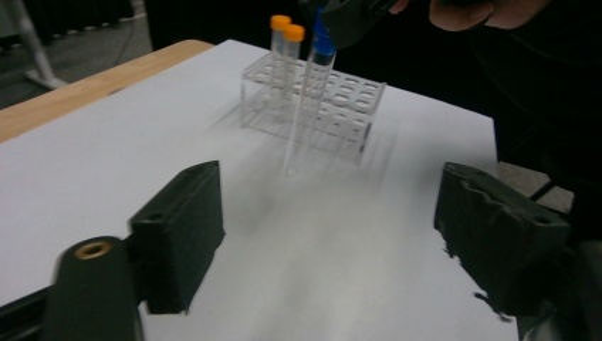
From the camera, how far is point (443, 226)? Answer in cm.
9.4

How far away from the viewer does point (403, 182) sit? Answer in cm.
35.0

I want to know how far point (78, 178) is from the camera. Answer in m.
0.292

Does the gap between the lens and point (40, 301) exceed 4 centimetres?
Yes

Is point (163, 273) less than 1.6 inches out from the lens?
No

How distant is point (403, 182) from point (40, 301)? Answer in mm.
336

